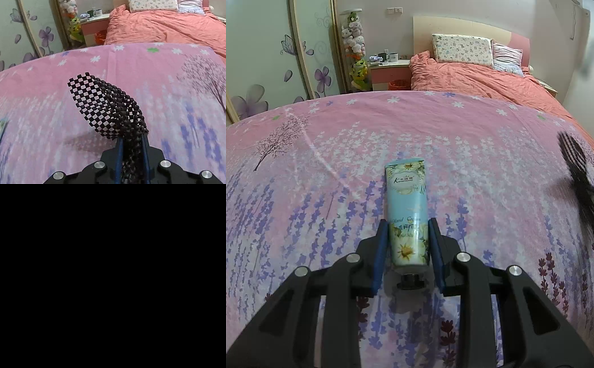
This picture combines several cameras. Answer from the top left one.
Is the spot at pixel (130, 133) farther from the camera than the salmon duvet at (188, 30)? No
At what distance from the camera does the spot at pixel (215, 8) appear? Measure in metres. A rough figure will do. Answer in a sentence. In camera coordinates, the spot at pixel (215, 8) has a depth of 1.50 m.
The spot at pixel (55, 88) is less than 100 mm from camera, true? No
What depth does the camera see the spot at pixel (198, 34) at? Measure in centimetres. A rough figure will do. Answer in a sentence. The range from the camera to the spot at pixel (198, 34) is 93 cm.
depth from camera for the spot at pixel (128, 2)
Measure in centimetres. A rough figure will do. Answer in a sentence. The camera sees the spot at pixel (128, 2) at a depth of 157 cm.
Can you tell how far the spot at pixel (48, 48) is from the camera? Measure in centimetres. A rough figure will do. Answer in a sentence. The spot at pixel (48, 48) sits 165 cm from the camera.
